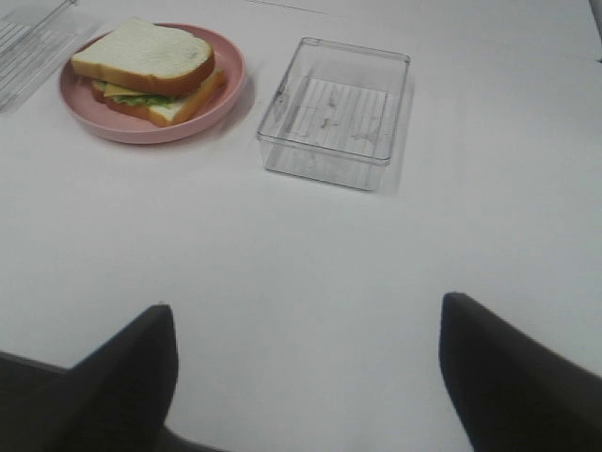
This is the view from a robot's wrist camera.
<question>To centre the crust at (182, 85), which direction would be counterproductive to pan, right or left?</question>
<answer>right</answer>
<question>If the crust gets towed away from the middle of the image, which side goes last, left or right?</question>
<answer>right</answer>
